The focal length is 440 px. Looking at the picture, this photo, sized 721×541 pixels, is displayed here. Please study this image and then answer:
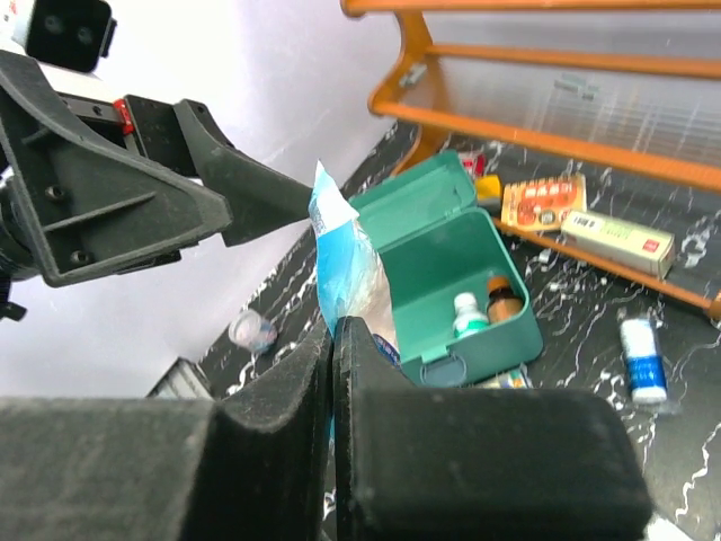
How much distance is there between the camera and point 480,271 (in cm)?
60.1

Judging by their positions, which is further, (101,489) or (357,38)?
(357,38)

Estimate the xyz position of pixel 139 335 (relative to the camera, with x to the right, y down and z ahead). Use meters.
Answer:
(-0.380, 0.104, 0.753)

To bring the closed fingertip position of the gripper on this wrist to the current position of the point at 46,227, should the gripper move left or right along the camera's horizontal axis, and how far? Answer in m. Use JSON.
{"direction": "left", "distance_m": 0.124}

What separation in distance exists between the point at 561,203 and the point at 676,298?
0.592 feet

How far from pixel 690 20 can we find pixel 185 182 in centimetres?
57.7

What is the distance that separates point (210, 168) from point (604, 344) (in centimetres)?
44.9

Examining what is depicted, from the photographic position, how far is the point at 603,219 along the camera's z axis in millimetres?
505

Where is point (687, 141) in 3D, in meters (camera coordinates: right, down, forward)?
(0.307, -0.125, 0.412)

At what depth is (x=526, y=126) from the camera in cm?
52.0

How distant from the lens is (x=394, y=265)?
22.75 inches

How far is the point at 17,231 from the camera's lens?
24.9cm

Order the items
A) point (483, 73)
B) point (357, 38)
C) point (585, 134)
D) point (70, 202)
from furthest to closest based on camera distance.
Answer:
1. point (357, 38)
2. point (483, 73)
3. point (585, 134)
4. point (70, 202)

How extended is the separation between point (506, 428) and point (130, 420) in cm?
2.8

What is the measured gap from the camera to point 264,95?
73.0 centimetres

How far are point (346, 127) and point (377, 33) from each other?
0.589ft

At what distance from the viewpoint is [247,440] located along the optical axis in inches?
1.72

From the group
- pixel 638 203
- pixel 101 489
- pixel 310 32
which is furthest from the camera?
pixel 310 32

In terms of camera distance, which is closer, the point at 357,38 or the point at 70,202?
the point at 70,202

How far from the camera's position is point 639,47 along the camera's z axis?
1.639 ft

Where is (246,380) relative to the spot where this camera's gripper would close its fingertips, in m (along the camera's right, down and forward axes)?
(-0.181, 0.157, 0.578)

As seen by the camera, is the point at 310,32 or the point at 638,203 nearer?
the point at 638,203

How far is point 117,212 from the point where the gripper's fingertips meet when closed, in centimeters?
11.4

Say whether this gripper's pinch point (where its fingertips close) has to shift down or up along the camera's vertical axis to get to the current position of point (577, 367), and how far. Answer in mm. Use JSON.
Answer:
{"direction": "down", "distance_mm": 88}

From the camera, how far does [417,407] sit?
0.034 meters

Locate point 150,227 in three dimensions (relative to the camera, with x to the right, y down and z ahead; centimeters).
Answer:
(-9.0, -2.0, 18.8)

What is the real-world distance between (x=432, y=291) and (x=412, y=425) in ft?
1.978
